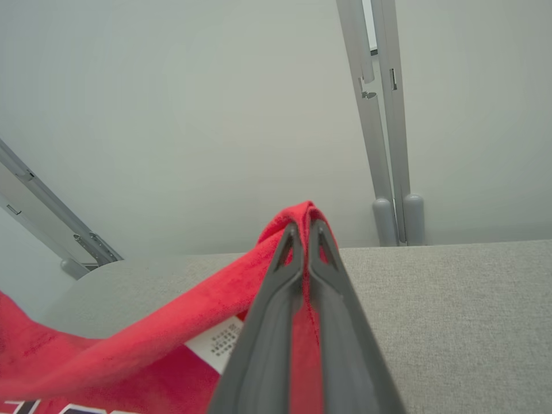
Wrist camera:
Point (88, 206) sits 36.7 in from the camera.
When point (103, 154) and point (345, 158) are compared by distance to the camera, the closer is point (345, 158).
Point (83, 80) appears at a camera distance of 24.7 in.
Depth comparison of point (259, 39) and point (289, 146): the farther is point (289, 146).
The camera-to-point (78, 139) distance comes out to 29.4 in.
